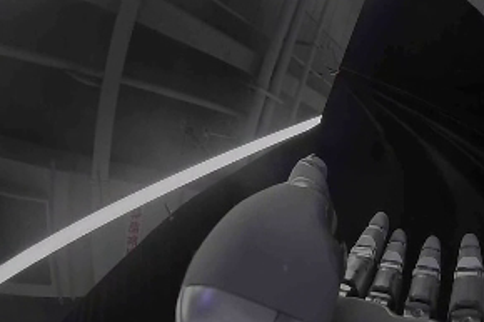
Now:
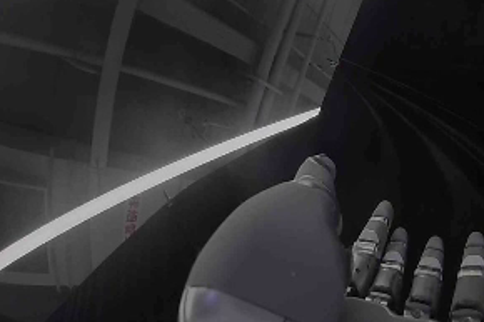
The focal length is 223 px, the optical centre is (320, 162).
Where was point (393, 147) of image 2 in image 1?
[394, 155]
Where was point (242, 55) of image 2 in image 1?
[242, 65]
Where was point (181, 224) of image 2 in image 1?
[182, 238]
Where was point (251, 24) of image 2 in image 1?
[250, 33]
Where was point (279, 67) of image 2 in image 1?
[279, 76]
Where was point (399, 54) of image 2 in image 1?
[399, 60]
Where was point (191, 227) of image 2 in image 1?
[192, 241]
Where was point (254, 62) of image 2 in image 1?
[254, 71]
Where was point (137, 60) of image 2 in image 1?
[138, 72]
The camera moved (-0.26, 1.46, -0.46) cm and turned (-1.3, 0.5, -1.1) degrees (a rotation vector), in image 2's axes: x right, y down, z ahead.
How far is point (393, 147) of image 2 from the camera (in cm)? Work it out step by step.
Same point in image 1: (394, 155)
Lens distortion: small
Corrected for the turn = (394, 155) rotated by (1.3, -0.5, 1.1) degrees = (392, 151)
Parallax in y = 151 − 147 = 4 px, too small to triangulate
Depth ≈ 100.1 cm
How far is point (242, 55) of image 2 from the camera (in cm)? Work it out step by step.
Same point in image 1: (242, 65)
Lens distortion: too large to triangulate
Depth ≈ 203.0 cm
